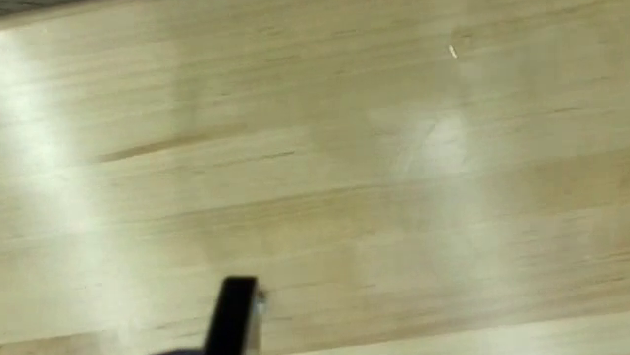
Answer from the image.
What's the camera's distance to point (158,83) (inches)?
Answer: About 12.7in.
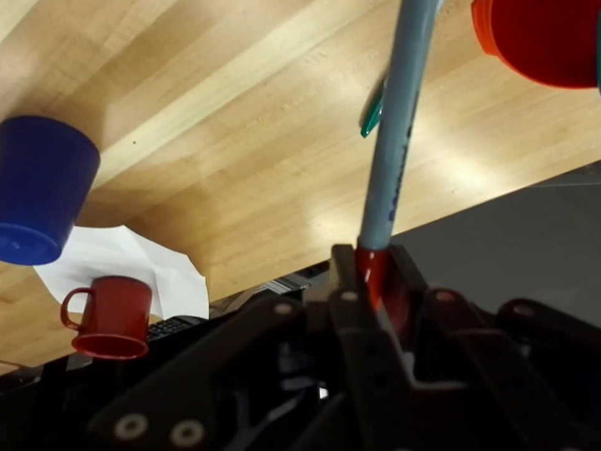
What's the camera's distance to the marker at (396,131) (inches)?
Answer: About 5.2in.
